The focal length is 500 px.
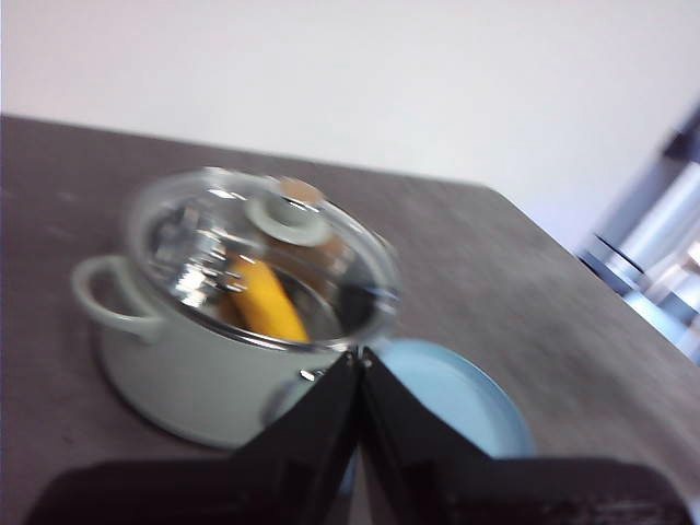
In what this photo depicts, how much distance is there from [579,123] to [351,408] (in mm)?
1363

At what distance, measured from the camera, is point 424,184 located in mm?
1101

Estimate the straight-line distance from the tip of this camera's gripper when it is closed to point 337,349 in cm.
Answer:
22.7

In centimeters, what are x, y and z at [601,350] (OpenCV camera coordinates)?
(38.6, 13.9, 79.3)

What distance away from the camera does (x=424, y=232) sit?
895 millimetres

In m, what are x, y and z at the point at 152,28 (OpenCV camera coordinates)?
(-0.292, -0.334, 0.711)

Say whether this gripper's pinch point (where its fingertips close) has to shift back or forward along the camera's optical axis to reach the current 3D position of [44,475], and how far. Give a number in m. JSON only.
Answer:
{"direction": "forward", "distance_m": 0.210}

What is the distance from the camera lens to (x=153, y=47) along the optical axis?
0.730 m

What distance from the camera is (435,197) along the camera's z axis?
105.7 centimetres

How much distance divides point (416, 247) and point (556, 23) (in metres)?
0.591

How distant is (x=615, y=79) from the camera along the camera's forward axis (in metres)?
1.224

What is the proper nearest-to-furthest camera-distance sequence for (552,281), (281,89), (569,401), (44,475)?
(44,475) < (569,401) < (281,89) < (552,281)

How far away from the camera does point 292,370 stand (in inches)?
13.59

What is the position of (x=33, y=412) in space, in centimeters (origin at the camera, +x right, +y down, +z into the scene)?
(-24.4, 11.3, 37.4)

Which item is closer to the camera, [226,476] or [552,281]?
[226,476]

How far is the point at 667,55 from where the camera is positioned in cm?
123.7

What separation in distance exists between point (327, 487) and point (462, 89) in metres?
1.059

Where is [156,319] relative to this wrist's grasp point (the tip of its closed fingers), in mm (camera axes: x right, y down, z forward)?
(-134, 11, 200)

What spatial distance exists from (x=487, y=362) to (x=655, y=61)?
1.037 meters

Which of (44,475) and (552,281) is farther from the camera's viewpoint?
(552,281)

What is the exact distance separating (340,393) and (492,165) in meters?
1.229

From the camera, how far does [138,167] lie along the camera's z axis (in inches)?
27.55

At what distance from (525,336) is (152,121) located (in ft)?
2.217

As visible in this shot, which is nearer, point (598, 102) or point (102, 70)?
point (102, 70)

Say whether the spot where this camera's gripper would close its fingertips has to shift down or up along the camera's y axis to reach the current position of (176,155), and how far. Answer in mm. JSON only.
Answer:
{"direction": "up", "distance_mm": 194}

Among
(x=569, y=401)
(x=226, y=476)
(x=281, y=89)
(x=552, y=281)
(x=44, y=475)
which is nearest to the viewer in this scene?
(x=226, y=476)

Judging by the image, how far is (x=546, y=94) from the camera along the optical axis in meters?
1.160
